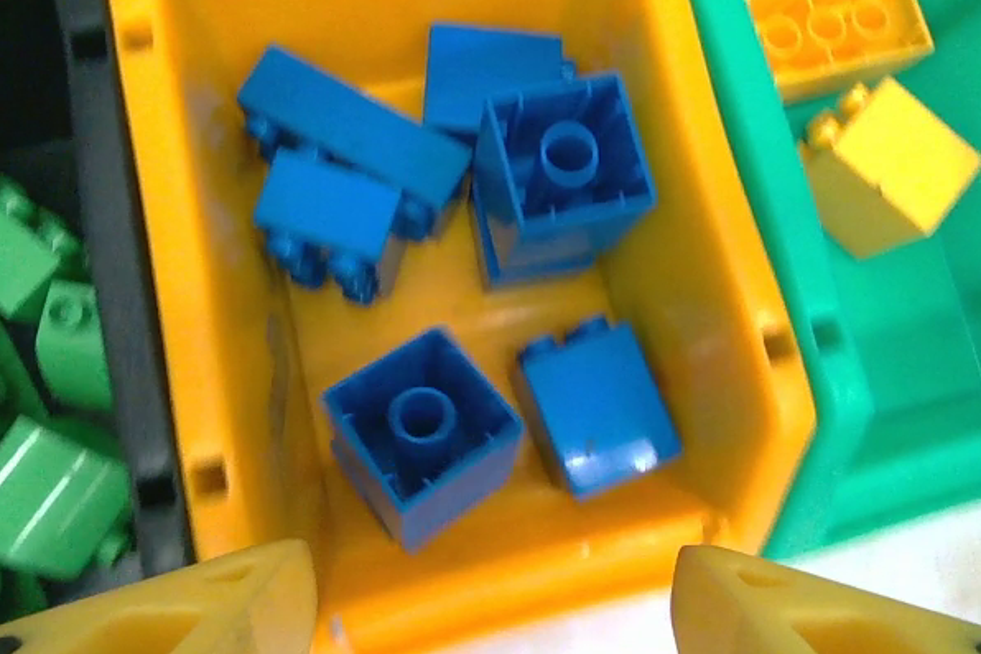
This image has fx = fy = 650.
Operator: Which is closer to the end-of-arm tool, the orange lego at (x=835, y=30) or the yellow bin at (x=254, y=343)? Format: JSON
Robot: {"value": "yellow bin"}
Operator: I want to know how far the blue lego at (x=425, y=442) is from the camera. Report lengths in metres. Format: JSON
Robot: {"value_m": 0.153}
Operator: What left-right shift would put the TCP in line with the blue lego at (x=425, y=442), in metres? Format: JSON Use signs: + is right.
Robot: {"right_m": -0.016}
